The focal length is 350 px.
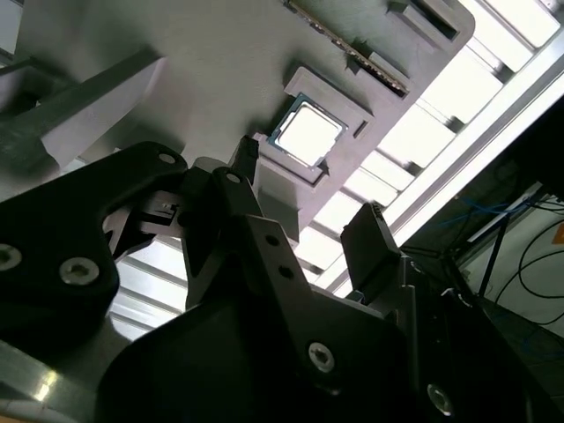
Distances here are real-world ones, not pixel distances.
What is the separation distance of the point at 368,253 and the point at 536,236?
4.458 feet

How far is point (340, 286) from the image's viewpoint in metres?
0.320

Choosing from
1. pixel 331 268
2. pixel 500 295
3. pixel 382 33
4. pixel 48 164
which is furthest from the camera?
pixel 500 295

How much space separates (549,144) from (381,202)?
3.395ft

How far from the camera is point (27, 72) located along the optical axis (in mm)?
197

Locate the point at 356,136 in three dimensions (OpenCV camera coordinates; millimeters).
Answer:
(47, -46, 220)

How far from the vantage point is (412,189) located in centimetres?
26.3

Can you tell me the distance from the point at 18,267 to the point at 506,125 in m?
0.273

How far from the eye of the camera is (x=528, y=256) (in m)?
1.246

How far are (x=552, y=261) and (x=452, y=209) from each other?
398 millimetres

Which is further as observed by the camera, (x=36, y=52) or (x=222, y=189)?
(x=36, y=52)

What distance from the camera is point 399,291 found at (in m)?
0.105

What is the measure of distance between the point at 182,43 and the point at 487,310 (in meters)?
1.645

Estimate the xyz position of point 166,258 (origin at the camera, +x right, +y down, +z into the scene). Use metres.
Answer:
(-0.100, 0.043, 0.303)

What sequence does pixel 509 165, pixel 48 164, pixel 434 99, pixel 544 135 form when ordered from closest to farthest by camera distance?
pixel 48 164 < pixel 434 99 < pixel 544 135 < pixel 509 165

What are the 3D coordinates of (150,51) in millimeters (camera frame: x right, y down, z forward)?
(-77, -93, 203)

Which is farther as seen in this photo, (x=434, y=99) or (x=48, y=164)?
(x=434, y=99)

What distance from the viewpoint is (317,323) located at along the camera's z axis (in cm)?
7.0

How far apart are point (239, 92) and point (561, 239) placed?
1412mm

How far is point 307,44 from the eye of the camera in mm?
200

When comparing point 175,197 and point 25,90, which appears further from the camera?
point 25,90

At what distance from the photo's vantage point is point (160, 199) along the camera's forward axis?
10.1 cm

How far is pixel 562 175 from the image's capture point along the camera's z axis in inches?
35.10
